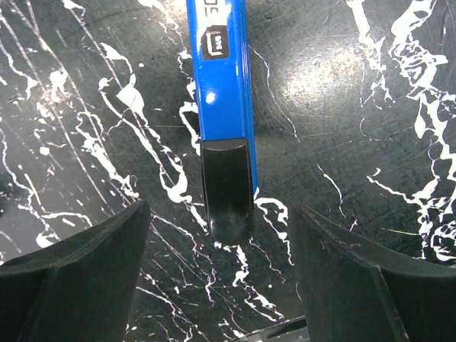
What's the forward offset of the blue stapler at (216, 5) from the fingertips along the tool axis, in inches? Number only. -> 2.5
